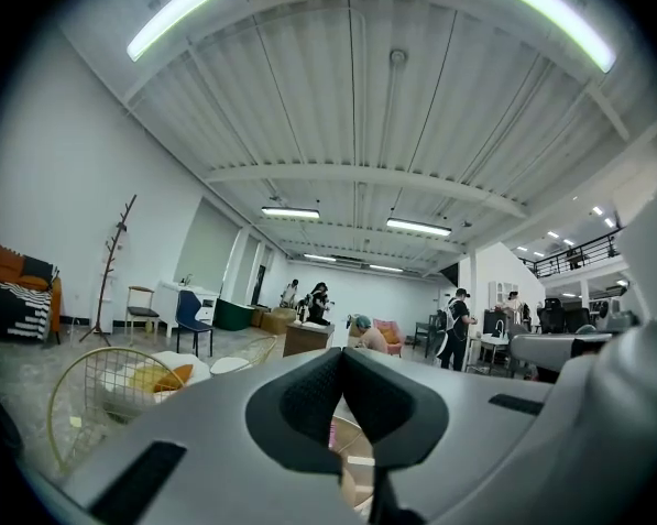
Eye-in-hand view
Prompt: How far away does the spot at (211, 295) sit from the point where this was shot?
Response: Approximately 2.83 m.

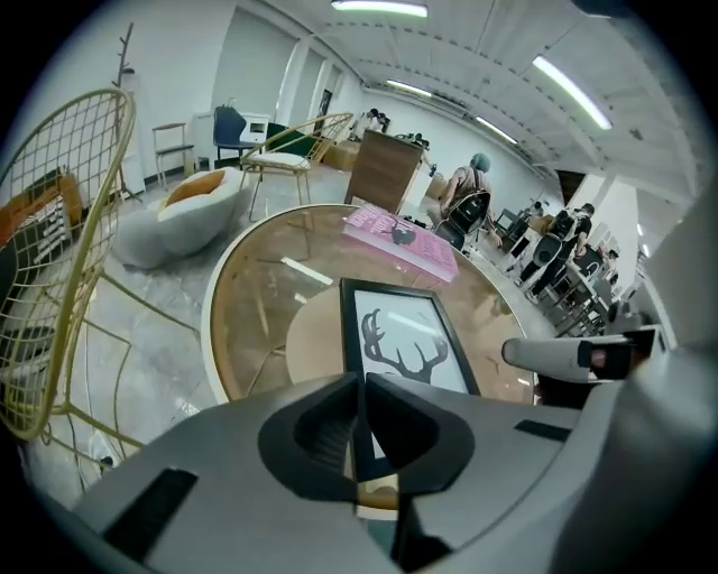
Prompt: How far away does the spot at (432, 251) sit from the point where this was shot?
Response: Approximately 0.32 m.

